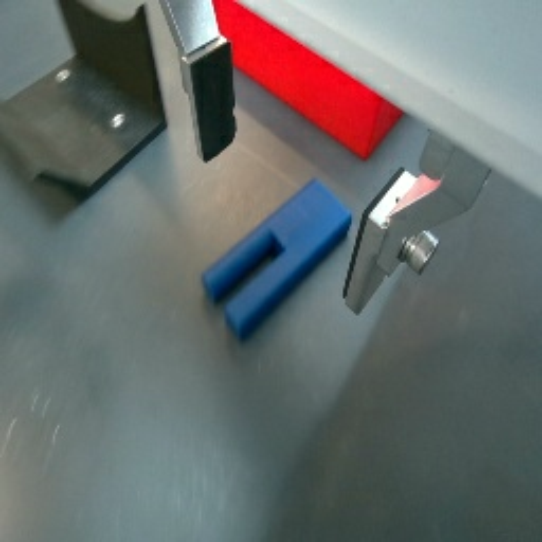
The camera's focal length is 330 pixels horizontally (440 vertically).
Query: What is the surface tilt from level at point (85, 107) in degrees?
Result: 1
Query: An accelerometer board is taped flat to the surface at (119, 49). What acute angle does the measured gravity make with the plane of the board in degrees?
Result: 0
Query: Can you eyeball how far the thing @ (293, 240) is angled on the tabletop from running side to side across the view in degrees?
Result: 42
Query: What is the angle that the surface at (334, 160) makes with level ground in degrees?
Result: 0
